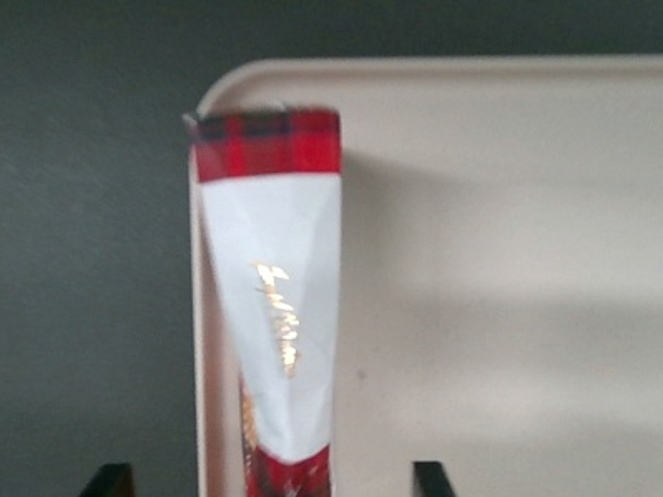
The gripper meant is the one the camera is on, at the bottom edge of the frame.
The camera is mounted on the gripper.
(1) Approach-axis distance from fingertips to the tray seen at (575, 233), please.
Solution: About 11.6 cm.
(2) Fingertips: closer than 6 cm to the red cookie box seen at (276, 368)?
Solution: Yes.
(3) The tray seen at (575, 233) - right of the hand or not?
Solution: Yes.
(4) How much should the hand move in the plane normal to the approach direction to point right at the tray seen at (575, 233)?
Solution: 12.3 cm right; 5.1 cm up.
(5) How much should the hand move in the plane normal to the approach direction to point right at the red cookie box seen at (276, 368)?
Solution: 0.3 cm right; 2.8 cm up.
